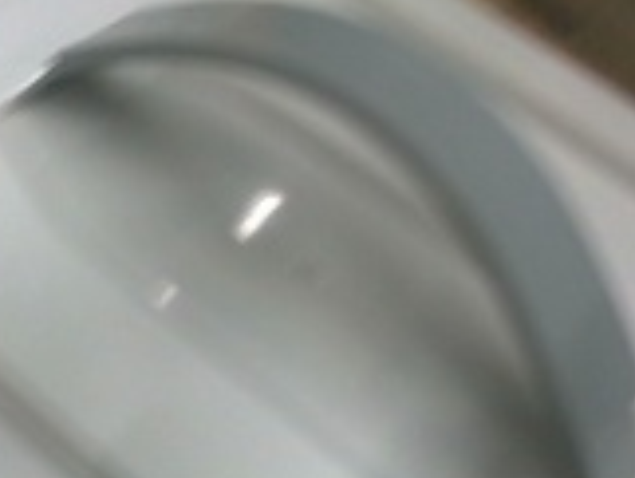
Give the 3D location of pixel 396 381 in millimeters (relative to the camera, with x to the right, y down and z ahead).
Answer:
(14, 25, 154)

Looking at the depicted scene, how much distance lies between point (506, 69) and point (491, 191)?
97mm

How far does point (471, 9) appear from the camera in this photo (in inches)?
8.56

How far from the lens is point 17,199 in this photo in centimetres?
15.7

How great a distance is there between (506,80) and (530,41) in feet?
0.06

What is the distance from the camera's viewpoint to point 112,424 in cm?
13.7

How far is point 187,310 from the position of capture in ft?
0.50

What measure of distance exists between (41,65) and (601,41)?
13.8 cm

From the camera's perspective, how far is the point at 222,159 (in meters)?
0.17

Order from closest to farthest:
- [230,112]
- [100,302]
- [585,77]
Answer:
[100,302], [230,112], [585,77]

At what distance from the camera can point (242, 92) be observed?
7.28 inches

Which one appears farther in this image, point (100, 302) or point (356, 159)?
point (356, 159)

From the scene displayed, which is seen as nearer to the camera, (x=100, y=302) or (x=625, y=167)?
(x=100, y=302)

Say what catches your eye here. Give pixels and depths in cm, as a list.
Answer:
- white lid (88,369): 14.1 cm

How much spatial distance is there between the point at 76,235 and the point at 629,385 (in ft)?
0.33

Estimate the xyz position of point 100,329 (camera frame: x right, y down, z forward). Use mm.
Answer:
(-38, 16, 146)

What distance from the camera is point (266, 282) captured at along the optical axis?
159mm

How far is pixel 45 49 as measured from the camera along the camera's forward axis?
0.588 ft
